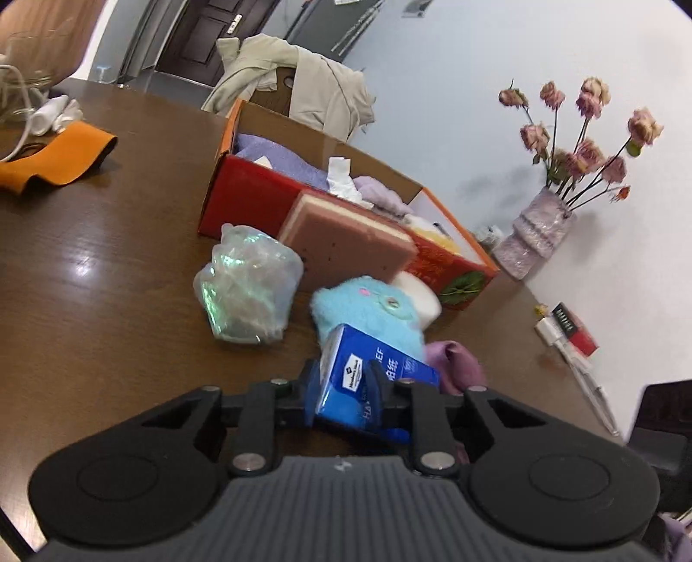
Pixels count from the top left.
**Between the blue plush at (368, 311) and the blue tissue pack at (334, 397), which is nearer the lens?**
the blue tissue pack

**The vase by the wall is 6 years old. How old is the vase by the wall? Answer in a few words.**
6 years old

**Measure the blue plush at (368, 311) to the blue tissue pack at (334, 397), straight line.**
about 9.5 cm

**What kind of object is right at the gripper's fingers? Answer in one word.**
Box

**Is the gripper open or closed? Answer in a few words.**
Open, with its fingers apart

**Tell me the distance from the viewpoint to the desk at (86, 302).**
about 13.9 cm

**I want to know how far the red box at (241, 195) is from the camera.**
about 22.3 cm

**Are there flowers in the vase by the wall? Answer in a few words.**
Yes, there are flowers

